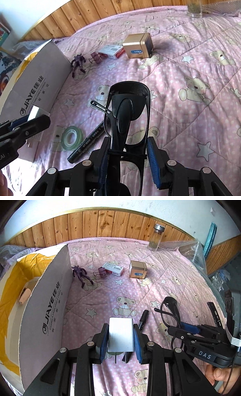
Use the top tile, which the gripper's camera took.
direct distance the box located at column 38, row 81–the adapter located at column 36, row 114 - 15.6 centimetres
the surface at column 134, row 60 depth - 25.9 centimetres
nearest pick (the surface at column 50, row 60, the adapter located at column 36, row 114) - the adapter located at column 36, row 114
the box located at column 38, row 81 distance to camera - 23.9 centimetres
